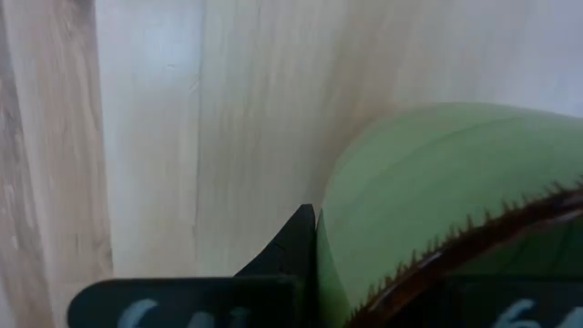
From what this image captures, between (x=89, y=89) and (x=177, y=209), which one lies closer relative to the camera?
(x=89, y=89)

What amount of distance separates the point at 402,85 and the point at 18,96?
0.221m

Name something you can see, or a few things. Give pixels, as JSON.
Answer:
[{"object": "green mug", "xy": [437, 200]}]

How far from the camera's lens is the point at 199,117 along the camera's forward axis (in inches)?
6.96

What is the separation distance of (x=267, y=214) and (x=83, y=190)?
118mm

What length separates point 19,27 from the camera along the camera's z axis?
0.152m

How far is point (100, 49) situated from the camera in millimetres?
159

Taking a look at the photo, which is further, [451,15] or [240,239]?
[240,239]

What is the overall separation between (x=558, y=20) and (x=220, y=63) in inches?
7.90

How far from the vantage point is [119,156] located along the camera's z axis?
18.0 centimetres

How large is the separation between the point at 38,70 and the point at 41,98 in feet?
0.050

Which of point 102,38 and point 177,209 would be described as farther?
point 177,209

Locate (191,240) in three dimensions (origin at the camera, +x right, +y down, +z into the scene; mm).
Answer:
(-72, 51, 205)

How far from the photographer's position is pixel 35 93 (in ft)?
0.536

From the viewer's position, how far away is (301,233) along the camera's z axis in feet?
0.263

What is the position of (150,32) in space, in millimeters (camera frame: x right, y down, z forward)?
(-78, -73, 159)

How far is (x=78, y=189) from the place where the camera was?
0.607ft

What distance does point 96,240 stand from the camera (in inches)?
7.81
